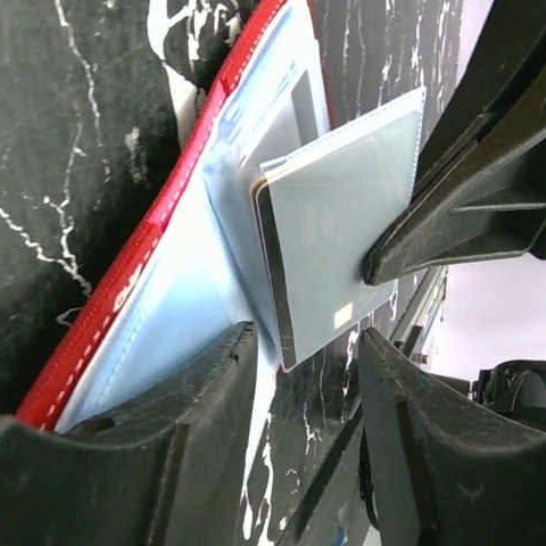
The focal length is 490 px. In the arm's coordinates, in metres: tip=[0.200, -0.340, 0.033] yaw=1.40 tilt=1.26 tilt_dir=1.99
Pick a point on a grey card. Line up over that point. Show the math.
Grey card: pixel (333, 192)
Where the gripper would land: (273, 330)
Offset right in the image ≈ 0.002 m
Offset up in the image ≈ 0.043 m
Image right, in the arm's axes = (cos(yaw), sin(yaw)) = (cos(1.40), sin(1.40)) = (0.170, 0.985)
Image up, in the arm's axes = (-sin(yaw), cos(yaw)) = (-0.985, 0.170)
Move = offset right × image right + offset up × image up = 0.002 × (0.170, 0.985) + 0.043 × (-0.985, 0.170) = (-0.042, 0.009) m
Target = tip + move = (0.200, -0.340) + (-0.042, 0.009) = (0.158, -0.331) m
Distance to move = √((-0.042)² + 0.009²) = 0.043 m
Already lined up (within 0.02 m)? 0.043 ≥ 0.02, so no
